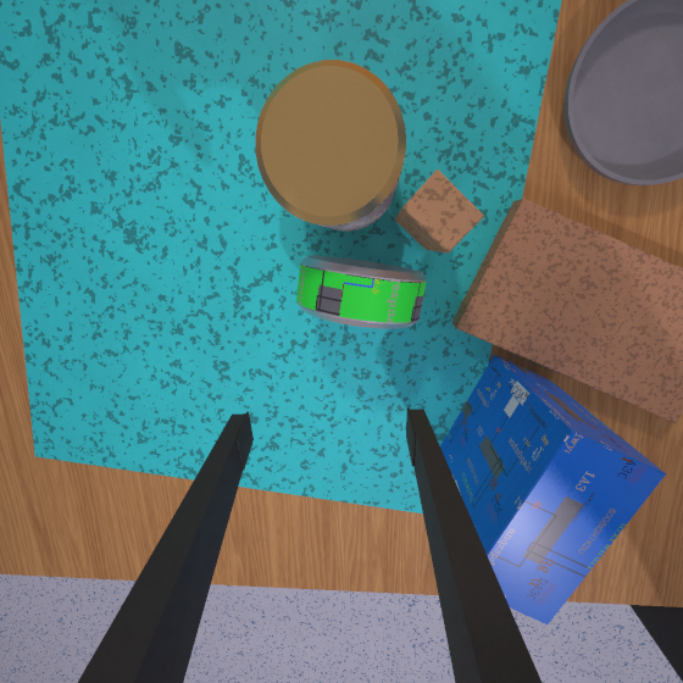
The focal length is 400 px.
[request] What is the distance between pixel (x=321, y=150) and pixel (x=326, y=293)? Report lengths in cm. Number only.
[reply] 7.8
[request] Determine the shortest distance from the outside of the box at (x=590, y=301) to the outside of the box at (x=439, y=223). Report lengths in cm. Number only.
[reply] 3.5
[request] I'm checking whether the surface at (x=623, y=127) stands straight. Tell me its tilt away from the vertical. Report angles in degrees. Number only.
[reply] 90
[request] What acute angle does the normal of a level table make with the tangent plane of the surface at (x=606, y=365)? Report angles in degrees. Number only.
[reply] 90
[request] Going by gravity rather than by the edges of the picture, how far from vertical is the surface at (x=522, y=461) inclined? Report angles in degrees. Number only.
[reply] 0
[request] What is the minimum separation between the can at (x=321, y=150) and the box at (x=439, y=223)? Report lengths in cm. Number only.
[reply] 0.9
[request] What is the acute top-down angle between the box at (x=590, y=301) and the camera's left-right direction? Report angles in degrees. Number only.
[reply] 23
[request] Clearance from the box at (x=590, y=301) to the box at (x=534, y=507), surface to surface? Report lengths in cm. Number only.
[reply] 0.9
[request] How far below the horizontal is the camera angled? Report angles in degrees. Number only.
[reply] 75
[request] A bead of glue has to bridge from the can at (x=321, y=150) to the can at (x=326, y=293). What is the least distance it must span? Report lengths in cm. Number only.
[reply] 2.0
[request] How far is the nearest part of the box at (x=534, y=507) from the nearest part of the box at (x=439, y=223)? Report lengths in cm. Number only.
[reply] 10.0
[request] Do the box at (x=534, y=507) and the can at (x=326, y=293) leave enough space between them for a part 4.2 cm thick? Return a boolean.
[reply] true
